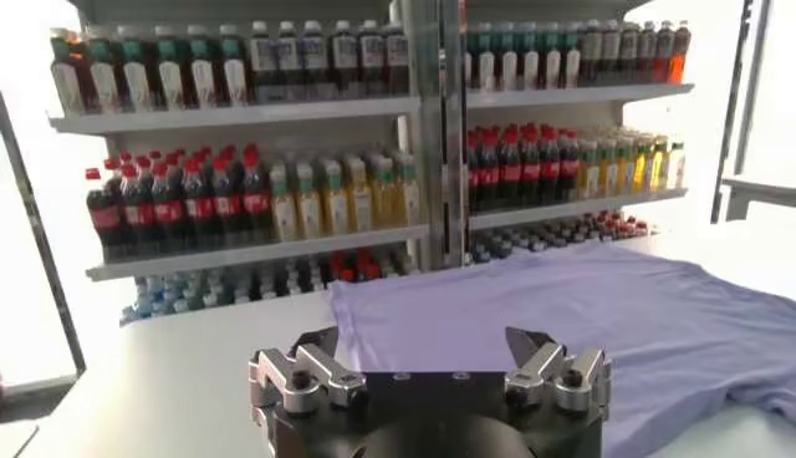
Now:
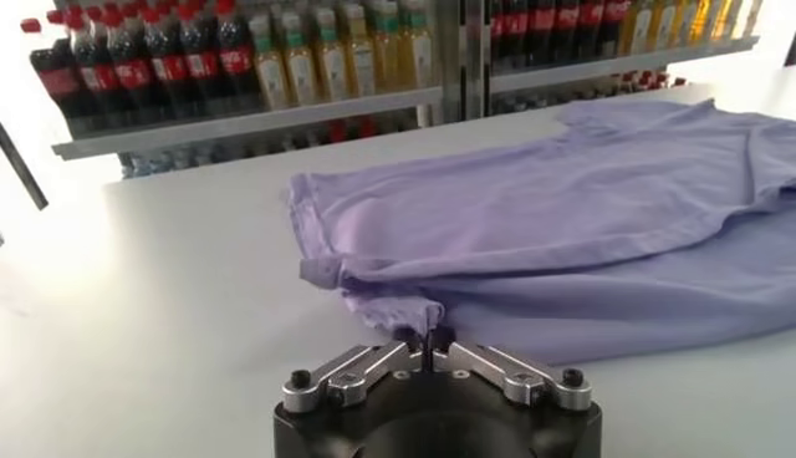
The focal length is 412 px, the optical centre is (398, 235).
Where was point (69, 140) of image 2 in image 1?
[101, 264]
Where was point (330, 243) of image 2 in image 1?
hidden
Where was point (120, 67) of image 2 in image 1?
[158, 206]
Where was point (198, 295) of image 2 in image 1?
[245, 417]
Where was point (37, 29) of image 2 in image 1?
[98, 176]
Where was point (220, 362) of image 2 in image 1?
out of view
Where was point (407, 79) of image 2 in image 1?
[399, 218]
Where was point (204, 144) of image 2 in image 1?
[217, 269]
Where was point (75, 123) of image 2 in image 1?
[110, 250]
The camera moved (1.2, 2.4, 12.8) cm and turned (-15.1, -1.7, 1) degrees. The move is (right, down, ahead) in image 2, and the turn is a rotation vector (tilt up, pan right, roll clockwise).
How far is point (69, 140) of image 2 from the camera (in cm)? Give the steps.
Match in image 1: (101, 264)
Lens distortion: small
Without the rotation = (101, 264) rotated by (15.1, 1.7, -1) degrees = (115, 160)
Disparity in x = 115 − 69 = 46 px
Pixels from centre = 115 − 398 = -283 px
Depth = (focal length × move right − pixels from centre × move ahead) ÷ disparity = (412 × 1.2 − (-283) × 12.8) ÷ 46 = (494.4 − (-3622.4)) ÷ 46 = 4116.8 ÷ 46 = 89.5 cm
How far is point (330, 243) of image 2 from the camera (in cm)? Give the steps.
Match in image 1: hidden, so can't triangulate
Depth by eye ≈ 32.3 cm
